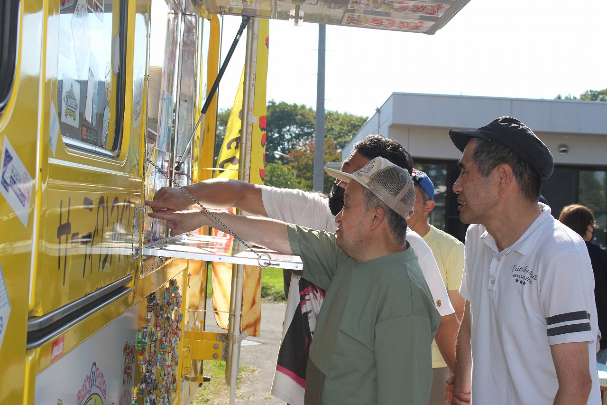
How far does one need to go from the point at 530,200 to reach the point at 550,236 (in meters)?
0.19

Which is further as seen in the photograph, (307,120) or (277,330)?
(307,120)

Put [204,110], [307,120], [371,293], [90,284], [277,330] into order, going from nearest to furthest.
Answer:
1. [90,284]
2. [371,293]
3. [204,110]
4. [277,330]
5. [307,120]

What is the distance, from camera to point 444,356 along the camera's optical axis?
2561 millimetres

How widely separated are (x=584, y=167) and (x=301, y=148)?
2024 cm

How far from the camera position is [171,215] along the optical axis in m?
2.21

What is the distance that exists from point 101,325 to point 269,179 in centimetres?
1974

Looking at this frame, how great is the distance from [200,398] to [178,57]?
10.9 feet

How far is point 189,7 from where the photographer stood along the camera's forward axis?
2.96 meters

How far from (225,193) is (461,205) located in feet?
3.96

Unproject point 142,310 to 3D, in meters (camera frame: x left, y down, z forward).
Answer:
(0.67, 0.45, 2.14)

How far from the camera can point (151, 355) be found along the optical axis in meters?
2.23

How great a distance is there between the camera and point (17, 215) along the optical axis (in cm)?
99

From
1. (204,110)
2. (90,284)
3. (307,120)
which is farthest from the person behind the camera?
(307,120)

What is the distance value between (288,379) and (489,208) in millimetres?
1187

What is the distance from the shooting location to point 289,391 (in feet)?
7.75

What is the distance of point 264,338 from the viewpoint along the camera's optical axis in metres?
6.87

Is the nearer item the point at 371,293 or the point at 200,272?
the point at 371,293

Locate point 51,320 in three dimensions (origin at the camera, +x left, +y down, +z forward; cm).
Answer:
(56, 26, 114)

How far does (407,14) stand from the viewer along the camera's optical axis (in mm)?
3004

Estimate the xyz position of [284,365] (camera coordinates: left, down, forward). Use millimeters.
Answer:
(90, 764, 2406)

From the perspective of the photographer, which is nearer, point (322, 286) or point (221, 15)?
point (322, 286)

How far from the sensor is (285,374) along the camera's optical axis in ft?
7.87
